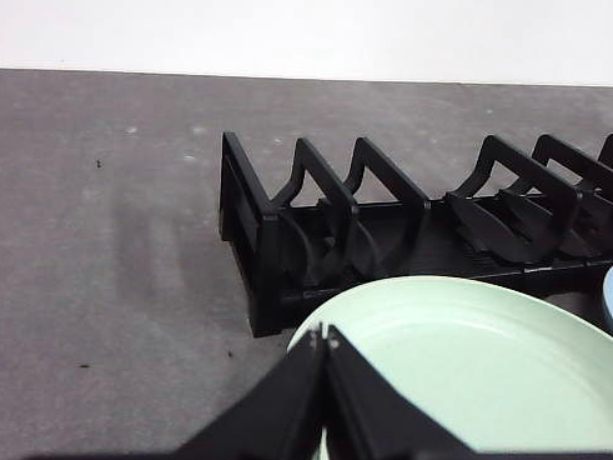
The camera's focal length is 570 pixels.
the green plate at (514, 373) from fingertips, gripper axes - right 4.2 inches, then down 4.5 inches, then forward 6.1 inches
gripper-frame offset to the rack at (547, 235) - right 6.0 inches, then down 2.6 inches, then forward 9.7 inches
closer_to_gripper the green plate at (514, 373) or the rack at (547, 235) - the green plate
